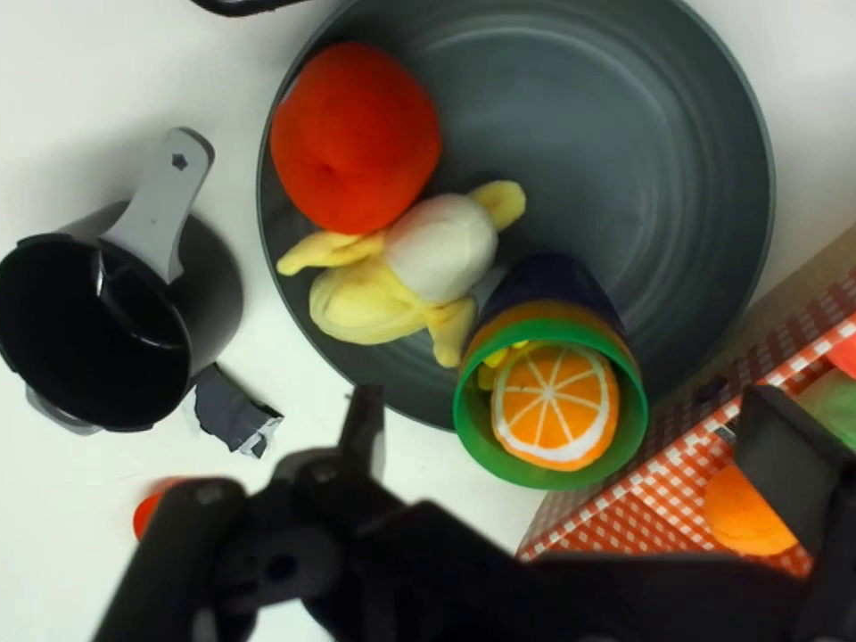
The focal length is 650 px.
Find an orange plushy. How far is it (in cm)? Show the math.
Position in the image: (355, 130)
Edges: (306, 216), (402, 67)
Size in pixels = sqrt((402 - 306)^2 + (216 - 67)^2) = 177 px
Physical size ≈ 7.7 cm
Depth = focal length * physical size / size in pixels = 650 * 7.7 / 177 = 28.3 cm
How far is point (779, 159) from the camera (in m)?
0.318
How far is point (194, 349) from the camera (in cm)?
34.2
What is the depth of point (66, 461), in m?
0.511
